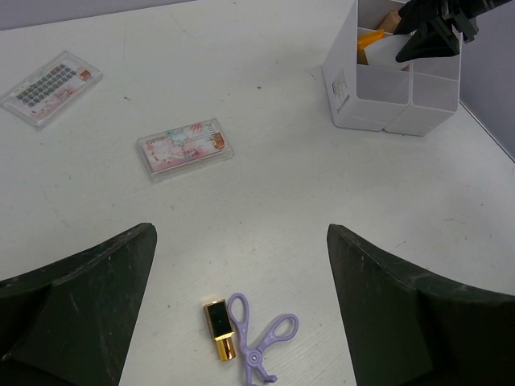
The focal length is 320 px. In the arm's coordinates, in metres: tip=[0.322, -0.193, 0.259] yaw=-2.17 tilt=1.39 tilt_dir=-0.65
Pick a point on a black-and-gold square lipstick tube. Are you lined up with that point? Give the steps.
Black-and-gold square lipstick tube: at (217, 315)
Going straight down, the gripper lands at: (193, 309)
Error right in the image ≈ 0.024 m
Error up in the image ≈ -0.009 m
Image right, in the arm's axes = (cos(yaw), sin(yaw)) = (cos(-2.17), sin(-2.17)) = (-0.564, -0.826)
Image up, in the arm's axes = (-sin(yaw), cos(yaw)) = (0.826, -0.564)
Move = error right * image right + error up * image up = 0.024 * (-0.564, -0.826) + (-0.009) * (0.826, -0.564) = (-0.021, -0.015) m
Goal = tip + move = (0.322, -0.193) + (-0.021, -0.015) = (0.301, -0.208) m
Distance to move = sqrt((-0.021)^2 + (-0.015)^2) = 0.026 m
Lined up (within 0.02 m)? 0.026 >= 0.02, so no
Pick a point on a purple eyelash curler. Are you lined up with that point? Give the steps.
Purple eyelash curler: at (253, 355)
Going straight down, the gripper lands at: (193, 309)
Error right in the image ≈ 0.065 m
Error up in the image ≈ -0.048 m
Image right, in the arm's axes = (cos(yaw), sin(yaw)) = (cos(-2.17), sin(-2.17)) = (-0.564, -0.826)
Image up, in the arm's axes = (-sin(yaw), cos(yaw)) = (0.826, -0.564)
Move = error right * image right + error up * image up = 0.065 * (-0.564, -0.826) + (-0.048) * (0.826, -0.564) = (-0.076, -0.027) m
Goal = tip + move = (0.322, -0.193) + (-0.076, -0.027) = (0.246, -0.220) m
Distance to move = sqrt((-0.076)^2 + (-0.027)^2) = 0.081 m
Lined up (within 0.02 m)? 0.081 >= 0.02, so no
